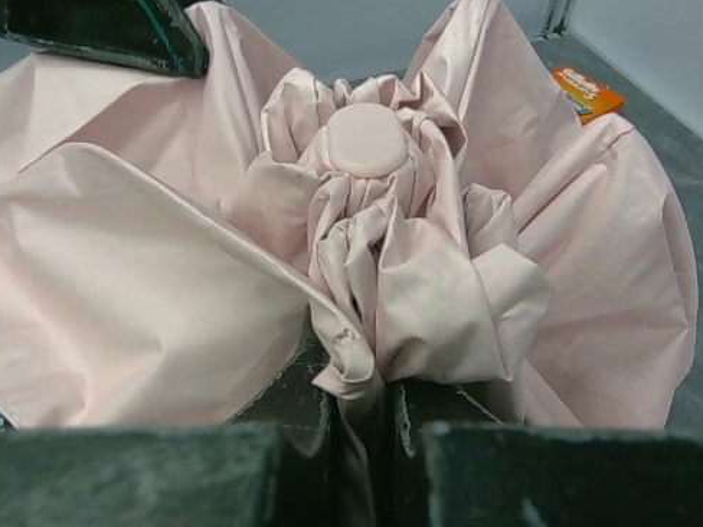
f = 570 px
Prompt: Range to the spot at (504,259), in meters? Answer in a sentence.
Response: The range from the camera to the spot at (504,259) is 0.09 meters.

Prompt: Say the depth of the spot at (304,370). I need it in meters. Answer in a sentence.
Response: Relative to the camera, the spot at (304,370) sits at a depth of 0.10 meters.

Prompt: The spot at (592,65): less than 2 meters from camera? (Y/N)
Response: Y

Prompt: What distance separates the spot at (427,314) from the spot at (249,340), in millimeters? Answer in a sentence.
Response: The segment joining the spot at (427,314) and the spot at (249,340) has a length of 55 millimeters.

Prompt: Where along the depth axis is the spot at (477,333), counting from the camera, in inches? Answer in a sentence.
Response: From the lens, the spot at (477,333) is about 3 inches away.

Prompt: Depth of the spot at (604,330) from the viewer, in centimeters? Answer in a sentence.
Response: The spot at (604,330) has a depth from the camera of 16 centimeters.

